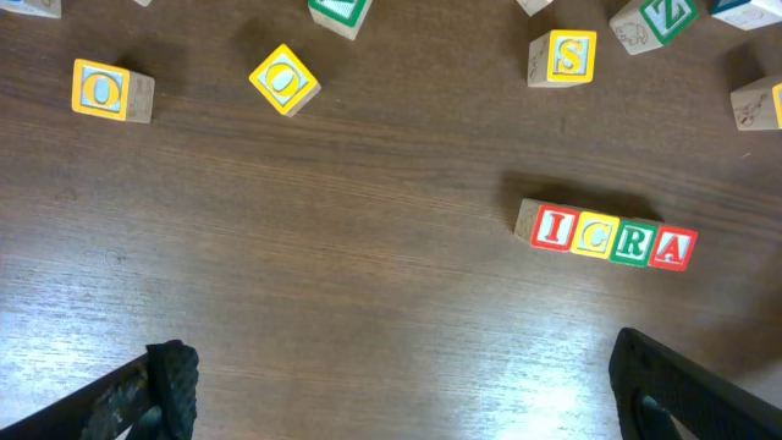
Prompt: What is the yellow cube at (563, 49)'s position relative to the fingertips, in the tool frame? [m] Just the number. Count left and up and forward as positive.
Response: -0.110, 0.060, 0.202

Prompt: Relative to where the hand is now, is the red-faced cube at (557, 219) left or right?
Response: right

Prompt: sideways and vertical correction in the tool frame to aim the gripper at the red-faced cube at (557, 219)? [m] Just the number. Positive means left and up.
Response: -0.115, -0.047

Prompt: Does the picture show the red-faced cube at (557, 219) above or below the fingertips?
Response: above

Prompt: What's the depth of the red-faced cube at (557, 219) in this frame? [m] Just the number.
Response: 0.271

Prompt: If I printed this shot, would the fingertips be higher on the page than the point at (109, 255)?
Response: no

